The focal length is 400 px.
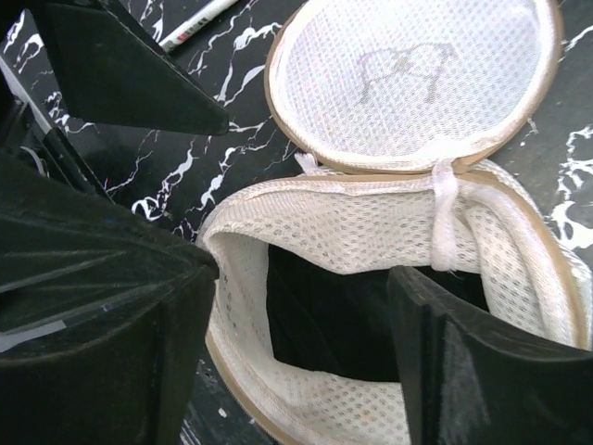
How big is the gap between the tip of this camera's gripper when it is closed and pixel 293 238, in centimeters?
2.7

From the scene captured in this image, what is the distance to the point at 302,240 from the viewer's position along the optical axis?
0.571ft

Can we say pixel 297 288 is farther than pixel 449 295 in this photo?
Yes

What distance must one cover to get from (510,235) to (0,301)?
18.4cm

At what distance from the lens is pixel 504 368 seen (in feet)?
0.192

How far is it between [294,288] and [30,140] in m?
0.313

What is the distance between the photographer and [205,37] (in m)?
0.323

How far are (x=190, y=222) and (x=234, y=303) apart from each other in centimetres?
16.2

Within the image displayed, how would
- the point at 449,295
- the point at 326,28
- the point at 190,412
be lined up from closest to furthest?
the point at 449,295 < the point at 326,28 < the point at 190,412

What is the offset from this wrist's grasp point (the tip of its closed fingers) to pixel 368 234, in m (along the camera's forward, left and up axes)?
(0.024, -0.030, 0.014)

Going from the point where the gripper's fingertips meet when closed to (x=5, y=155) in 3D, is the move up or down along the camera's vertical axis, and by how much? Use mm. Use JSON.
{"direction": "up", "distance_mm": 36}

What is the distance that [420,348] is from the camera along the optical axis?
4.06 inches

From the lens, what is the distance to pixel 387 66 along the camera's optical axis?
228 millimetres

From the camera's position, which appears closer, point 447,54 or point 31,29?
point 447,54

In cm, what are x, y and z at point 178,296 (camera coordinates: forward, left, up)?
(11.0, 3.2, -2.0)

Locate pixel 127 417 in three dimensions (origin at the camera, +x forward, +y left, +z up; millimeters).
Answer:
(80, 33, -38)

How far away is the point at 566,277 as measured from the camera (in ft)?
0.462

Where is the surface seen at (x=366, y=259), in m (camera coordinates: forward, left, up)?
(0.173, -0.030, -0.016)

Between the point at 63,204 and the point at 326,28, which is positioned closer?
the point at 63,204

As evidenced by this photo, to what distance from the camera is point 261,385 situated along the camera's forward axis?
0.613ft

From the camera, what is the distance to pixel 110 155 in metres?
0.370

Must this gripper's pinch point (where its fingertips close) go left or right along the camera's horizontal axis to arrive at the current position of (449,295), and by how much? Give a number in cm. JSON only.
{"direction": "right", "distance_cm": 4.0}

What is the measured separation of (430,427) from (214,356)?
11.1 cm

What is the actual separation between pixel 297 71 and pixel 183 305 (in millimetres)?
175

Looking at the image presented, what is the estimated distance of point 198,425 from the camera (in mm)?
339

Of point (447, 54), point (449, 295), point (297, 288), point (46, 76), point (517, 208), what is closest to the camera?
point (449, 295)
